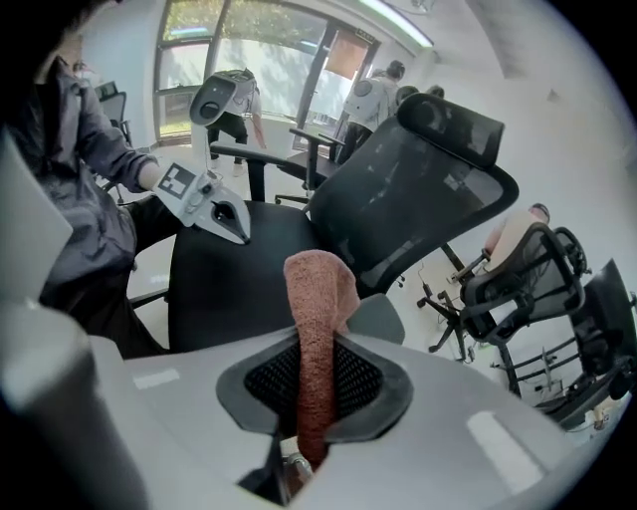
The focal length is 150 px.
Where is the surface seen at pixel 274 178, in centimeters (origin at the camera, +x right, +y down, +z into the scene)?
(-52.2, -91.2, 161.7)

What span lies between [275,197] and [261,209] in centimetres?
88.1

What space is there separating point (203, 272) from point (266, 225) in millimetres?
237

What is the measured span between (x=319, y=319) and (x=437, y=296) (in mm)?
1680

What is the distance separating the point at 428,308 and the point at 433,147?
4.096 feet

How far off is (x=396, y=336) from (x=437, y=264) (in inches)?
79.69

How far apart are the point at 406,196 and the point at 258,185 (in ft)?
1.610

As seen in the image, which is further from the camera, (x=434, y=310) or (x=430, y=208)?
(x=434, y=310)

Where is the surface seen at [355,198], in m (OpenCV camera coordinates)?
(0.122, -0.189, 0.468)

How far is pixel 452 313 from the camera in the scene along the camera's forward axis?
93.5 centimetres

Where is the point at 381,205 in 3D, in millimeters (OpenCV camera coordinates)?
(186, -150, 414)

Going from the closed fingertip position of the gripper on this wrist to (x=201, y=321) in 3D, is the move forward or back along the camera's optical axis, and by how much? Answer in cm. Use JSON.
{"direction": "forward", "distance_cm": 11.5}

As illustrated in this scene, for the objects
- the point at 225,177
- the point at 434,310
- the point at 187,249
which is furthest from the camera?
the point at 225,177

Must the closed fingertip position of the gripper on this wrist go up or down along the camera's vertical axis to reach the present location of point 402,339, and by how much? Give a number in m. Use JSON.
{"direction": "down", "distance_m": 0.059}

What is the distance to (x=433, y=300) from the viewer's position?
118.5cm

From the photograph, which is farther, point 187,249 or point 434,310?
point 434,310

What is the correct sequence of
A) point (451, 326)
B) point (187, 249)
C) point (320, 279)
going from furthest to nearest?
point (451, 326) > point (187, 249) > point (320, 279)

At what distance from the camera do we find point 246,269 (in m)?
0.336

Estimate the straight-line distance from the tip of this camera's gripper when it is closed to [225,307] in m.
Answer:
0.235

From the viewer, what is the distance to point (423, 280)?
1.310m

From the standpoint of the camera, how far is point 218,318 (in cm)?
23.8

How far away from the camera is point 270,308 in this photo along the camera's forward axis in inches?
11.68

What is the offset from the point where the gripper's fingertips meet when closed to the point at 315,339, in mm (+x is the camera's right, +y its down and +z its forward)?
(5, -5, -25)

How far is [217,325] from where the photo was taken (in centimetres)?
23.0

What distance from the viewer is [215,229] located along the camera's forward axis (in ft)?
0.784

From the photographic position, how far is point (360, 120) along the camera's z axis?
112.3cm
